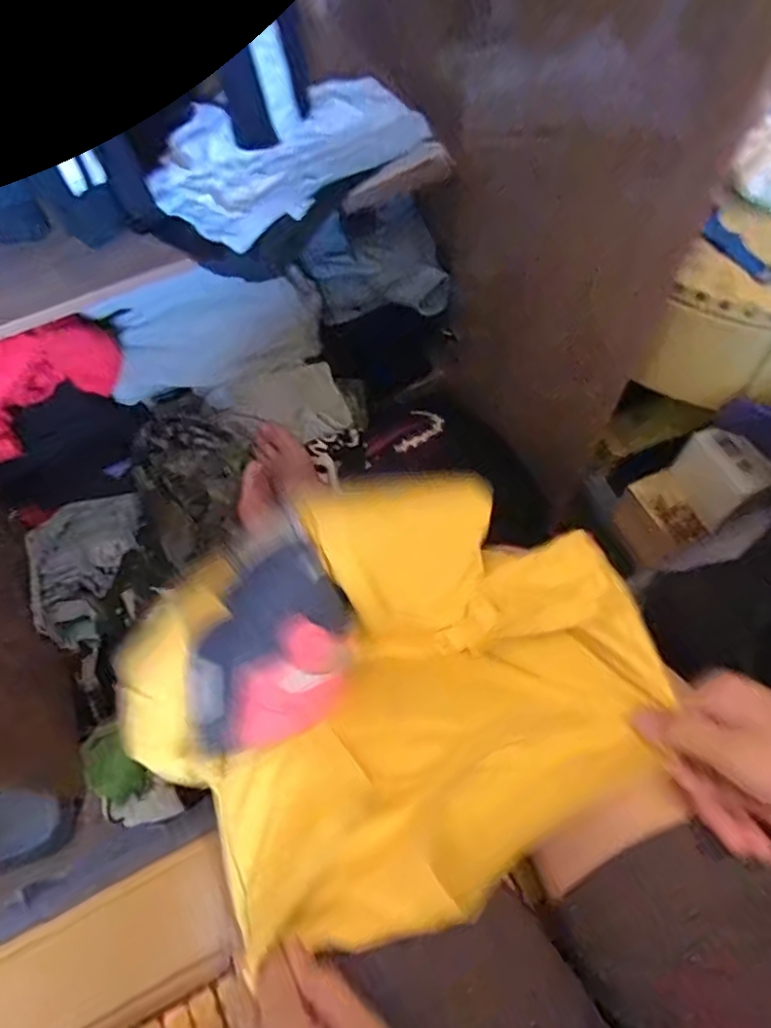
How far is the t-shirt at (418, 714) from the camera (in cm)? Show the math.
Endpoints: (156, 777), (585, 531)
True size ~ 34.2 cm
Size in the image = sqrt((585 - 156)**2 + (777 - 531)**2) = 495 px
Focal length ~ 600 px
Depth = focal length * true size / size in the image = 600 * 34.2 / 495 = 41.5 cm
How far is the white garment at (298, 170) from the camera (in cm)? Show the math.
Endpoints: (164, 213), (378, 81)
True size ~ 34.2 cm
Size in the image = sqrt((378 - 164)**2 + (213 - 81)**2) = 251 px
Depth = focal length * true size / size in the image = 600 * 34.2 / 251 = 81.8 cm
